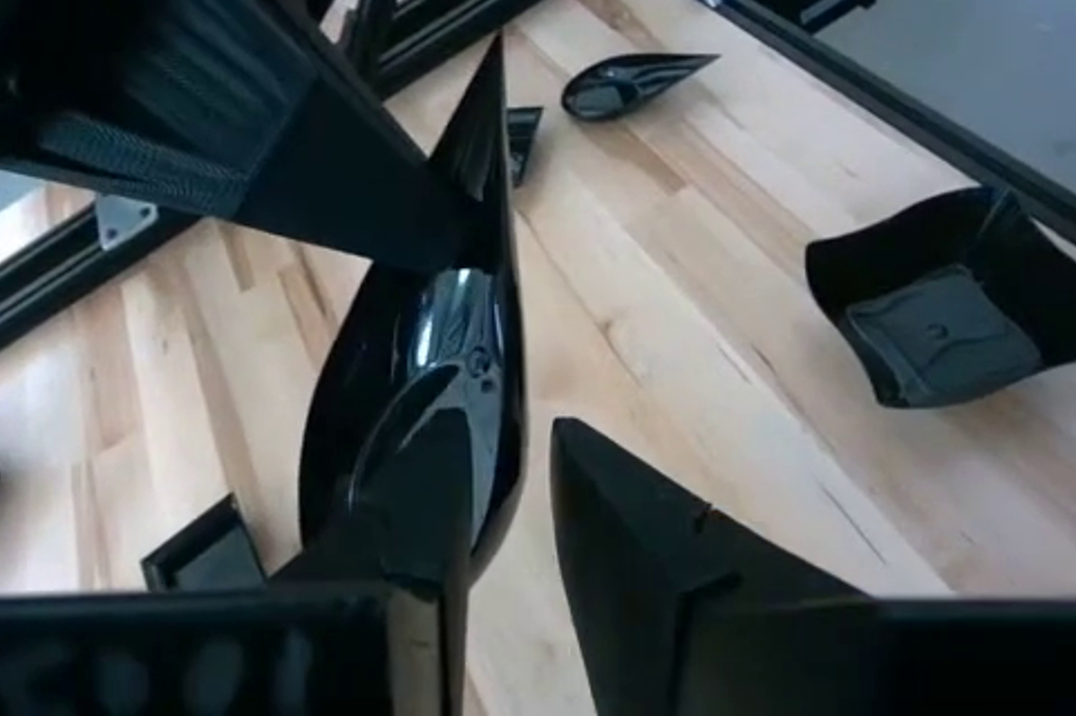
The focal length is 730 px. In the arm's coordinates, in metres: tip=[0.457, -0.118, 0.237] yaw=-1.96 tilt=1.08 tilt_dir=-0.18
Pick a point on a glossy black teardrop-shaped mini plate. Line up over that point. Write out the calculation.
Glossy black teardrop-shaped mini plate: pixel (614, 88)
Spot straight below the gripper: (522, 448)
Offset right in the picture ~ 0.026 m
Offset up in the picture ~ 0.339 m
Picture right, in the arm's axes = (cos(yaw), sin(yaw)) = (cos(-1.96), sin(-1.96)) = (-0.379, -0.925)
Picture up, in the arm's axes = (-sin(yaw), cos(yaw)) = (0.925, -0.379)
Move = offset right * picture right + offset up * picture up = 0.026 * (-0.379, -0.925) + 0.339 * (0.925, -0.379) = (0.304, -0.153) m
Goal = tip + move = (0.457, -0.118) + (0.304, -0.153) = (0.761, -0.271) m
Length of the move = sqrt(0.304**2 + (-0.153)**2) = 0.340 m
Already lined up (within 0.02 m)? 0.340 >= 0.02, so no
